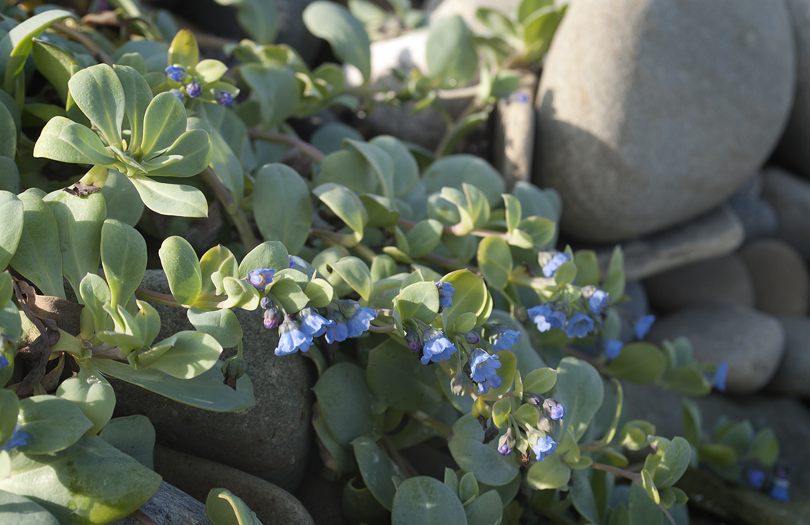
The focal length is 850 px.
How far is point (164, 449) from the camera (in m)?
0.222
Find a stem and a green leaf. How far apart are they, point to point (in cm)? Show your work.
Stem: at (231, 208), depth ≈ 22.8 cm
Green leaf: at (186, 388), depth ≈ 18.8 cm
Gap in the image plane ≈ 4.2 cm
Depth gap = 22.8 - 18.8 = 4.0 cm
Distance = √(gap in the image plane² + depth gap²) = √(4.2² + 4.0²) = 5.8 cm
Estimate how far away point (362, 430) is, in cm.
22.7
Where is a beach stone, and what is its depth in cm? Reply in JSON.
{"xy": [243, 430], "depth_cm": 21.5}
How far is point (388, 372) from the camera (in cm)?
22.5
